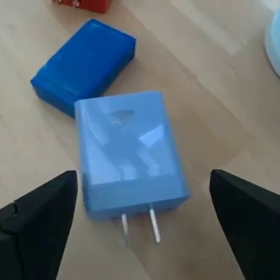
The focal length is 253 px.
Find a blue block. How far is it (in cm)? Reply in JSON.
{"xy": [85, 64], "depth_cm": 14.7}
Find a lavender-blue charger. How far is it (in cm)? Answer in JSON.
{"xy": [131, 152], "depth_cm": 11.4}
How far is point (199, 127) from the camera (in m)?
0.15
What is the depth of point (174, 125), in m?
0.15
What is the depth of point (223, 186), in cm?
9.5
